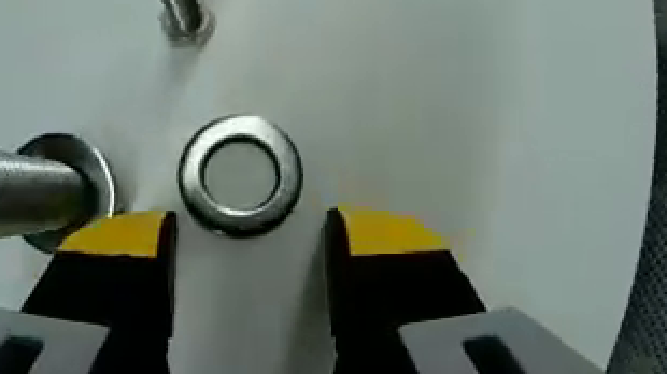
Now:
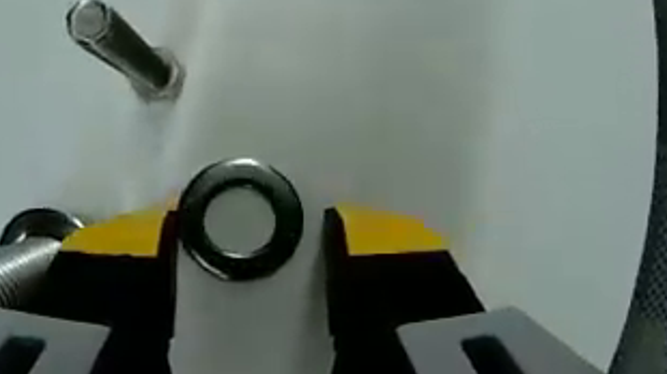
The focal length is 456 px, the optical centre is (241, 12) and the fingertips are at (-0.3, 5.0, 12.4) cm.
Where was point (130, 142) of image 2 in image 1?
[153, 85]
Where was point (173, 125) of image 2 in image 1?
[194, 76]
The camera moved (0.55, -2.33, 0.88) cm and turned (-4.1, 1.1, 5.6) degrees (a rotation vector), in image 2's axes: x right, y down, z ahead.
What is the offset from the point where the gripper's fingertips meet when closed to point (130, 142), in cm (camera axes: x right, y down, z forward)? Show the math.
Match in image 1: (153, 85)
Lens distortion: small
Without the rotation = (153, 85) rotated by (4.1, -1.1, -5.6) degrees = (151, 61)
Shift in y = 61 - 142 = -81 px
Pixels from centre = 61 - 12 = 49 px
Depth = (focal length * move down - pixels from centre * move ahead) / shift = (456 * (-2.33) - 49 * 0.88) / (-81) = (-1062.48 - 43.12) / (-81) = -1105.6 / (-81) = 13.6 cm
Right of the camera: about -3.5 cm
Down from the camera: about 4.1 cm
From the fingertips = (right, down, depth) - fingertips = (-3.5, 4.1, 13.6) - (-0.3, 5.0, 12.4) = (-3.2, -0.9, 1.2) cm
Is that point where the fingertips would close? maybe
